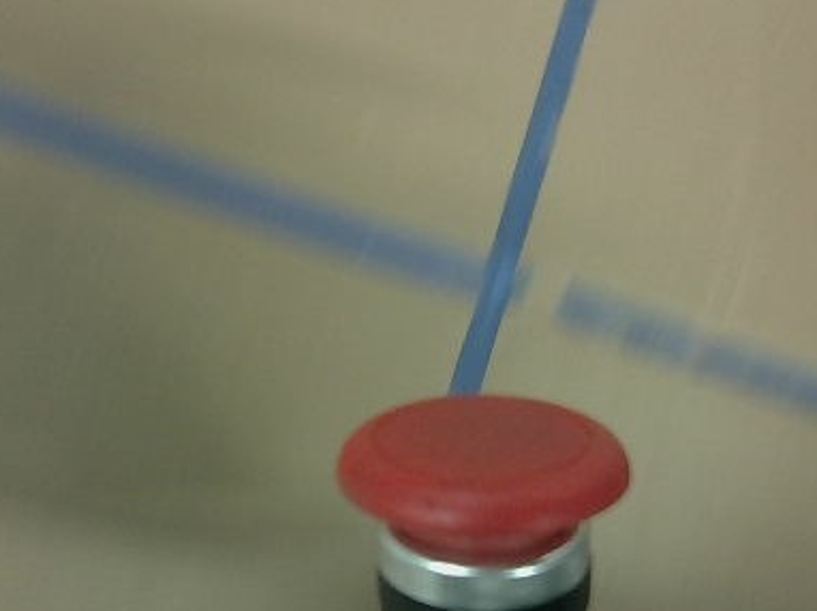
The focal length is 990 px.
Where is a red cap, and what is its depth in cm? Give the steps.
Pixel: (484, 479)
Opposite edges: (341, 480), (627, 480)
Span in the image = 627 - 341 = 286 px
Real span ≈ 3.8 cm
Depth = focal length * real span / span in the image = 990 * 3.8 / 286 = 13.2 cm
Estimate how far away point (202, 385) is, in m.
0.302
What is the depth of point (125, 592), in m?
0.295
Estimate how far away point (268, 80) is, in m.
0.310
